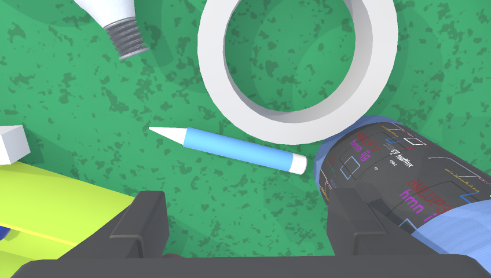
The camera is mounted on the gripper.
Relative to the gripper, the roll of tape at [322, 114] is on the right.
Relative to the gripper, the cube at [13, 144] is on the left.
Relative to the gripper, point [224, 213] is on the left.
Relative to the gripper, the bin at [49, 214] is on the left.
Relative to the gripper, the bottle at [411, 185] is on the right.
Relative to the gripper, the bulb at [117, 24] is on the left.
